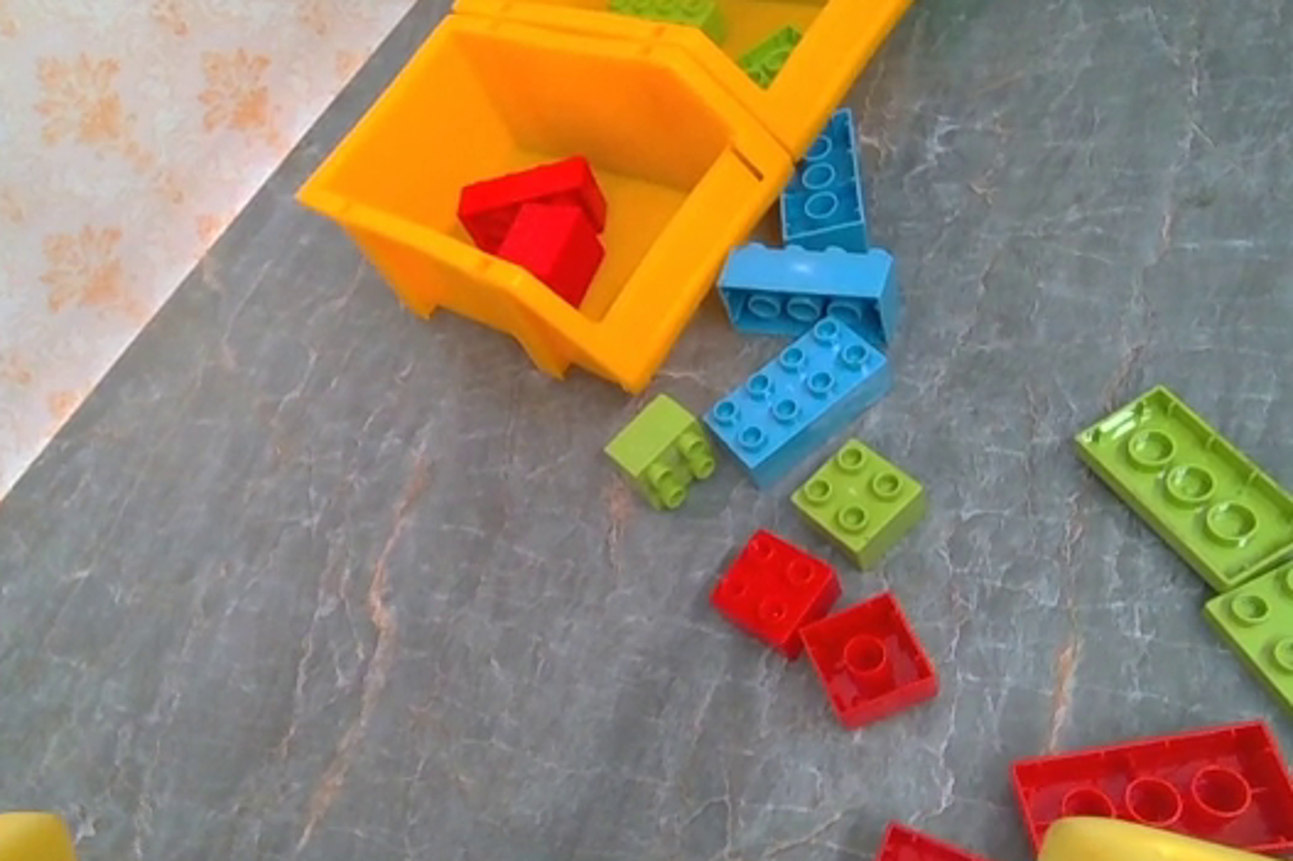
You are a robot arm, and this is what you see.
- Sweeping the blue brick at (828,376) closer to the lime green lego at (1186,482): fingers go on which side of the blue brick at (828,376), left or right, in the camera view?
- left
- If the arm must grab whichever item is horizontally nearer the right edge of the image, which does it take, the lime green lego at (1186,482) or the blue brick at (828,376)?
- the lime green lego
